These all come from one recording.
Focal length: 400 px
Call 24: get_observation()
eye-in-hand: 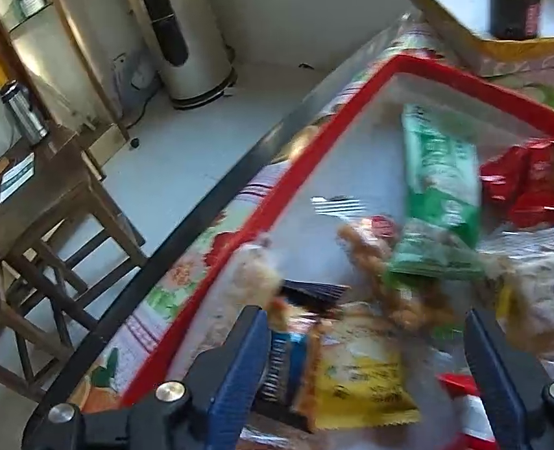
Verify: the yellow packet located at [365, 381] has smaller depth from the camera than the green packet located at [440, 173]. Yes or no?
yes
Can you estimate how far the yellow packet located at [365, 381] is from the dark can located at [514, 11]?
approx. 34.5 centimetres
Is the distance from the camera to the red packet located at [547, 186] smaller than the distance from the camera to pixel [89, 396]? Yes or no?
yes
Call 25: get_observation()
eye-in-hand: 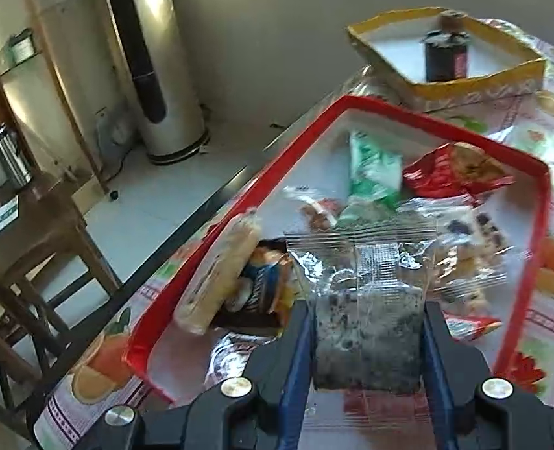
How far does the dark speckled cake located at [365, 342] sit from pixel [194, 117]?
approx. 206.2 centimetres
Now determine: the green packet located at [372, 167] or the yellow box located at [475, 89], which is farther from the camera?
the yellow box
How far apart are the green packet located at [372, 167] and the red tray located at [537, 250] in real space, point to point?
approx. 13.6 centimetres
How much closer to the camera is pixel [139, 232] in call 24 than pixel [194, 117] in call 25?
60.5 centimetres
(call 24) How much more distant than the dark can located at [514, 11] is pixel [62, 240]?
approx. 130.0 centimetres
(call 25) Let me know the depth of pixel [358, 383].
approx. 10.3 centimetres
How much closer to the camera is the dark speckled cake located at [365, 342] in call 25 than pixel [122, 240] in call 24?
103.5 centimetres
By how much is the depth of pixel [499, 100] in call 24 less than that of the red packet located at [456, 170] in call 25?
4.7 centimetres
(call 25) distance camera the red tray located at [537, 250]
approx. 22.7 centimetres
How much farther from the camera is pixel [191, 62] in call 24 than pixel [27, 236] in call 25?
72.7 centimetres
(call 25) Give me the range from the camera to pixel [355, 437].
approx. 20.1 centimetres
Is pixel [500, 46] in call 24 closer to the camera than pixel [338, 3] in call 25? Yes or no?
yes
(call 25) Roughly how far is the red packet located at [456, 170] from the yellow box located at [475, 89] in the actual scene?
approx. 17.6 centimetres
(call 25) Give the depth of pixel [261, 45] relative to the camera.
approx. 173.5 centimetres
